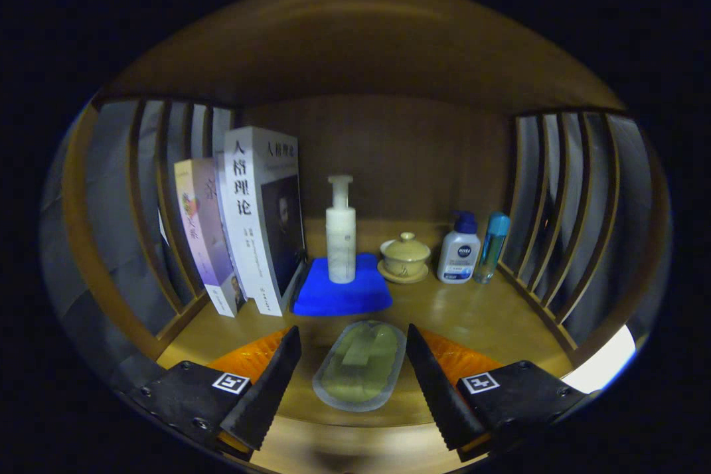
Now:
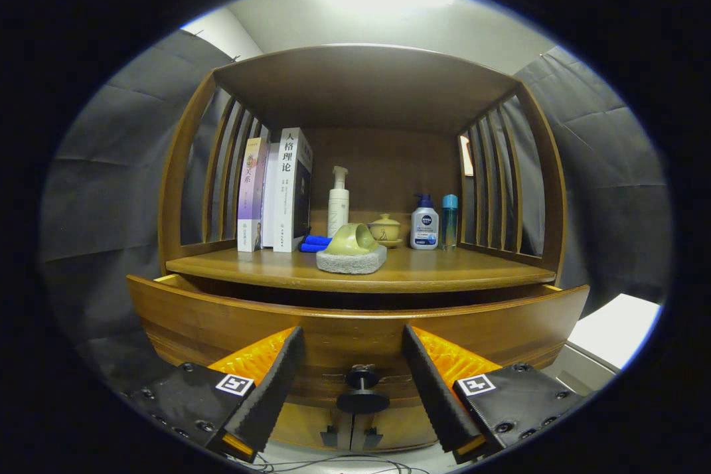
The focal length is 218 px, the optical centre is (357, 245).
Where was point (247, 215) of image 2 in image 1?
[212, 280]
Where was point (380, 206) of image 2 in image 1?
[401, 214]
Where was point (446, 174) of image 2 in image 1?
[495, 170]
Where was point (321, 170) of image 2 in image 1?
[314, 165]
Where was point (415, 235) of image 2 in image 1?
[446, 268]
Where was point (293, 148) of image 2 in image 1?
[246, 170]
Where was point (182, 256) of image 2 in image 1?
[164, 347]
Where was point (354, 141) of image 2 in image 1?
[360, 116]
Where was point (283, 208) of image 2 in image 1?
[256, 267]
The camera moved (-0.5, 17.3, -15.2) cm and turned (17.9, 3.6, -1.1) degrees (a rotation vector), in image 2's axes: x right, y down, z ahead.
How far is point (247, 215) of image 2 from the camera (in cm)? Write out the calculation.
Same point in image 1: (212, 280)
Lens distortion: too large to triangulate
Depth ≈ 34.2 cm
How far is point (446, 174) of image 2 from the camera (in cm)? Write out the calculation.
Same point in image 1: (495, 170)
Lens distortion: too large to triangulate
Depth ≈ 53.1 cm
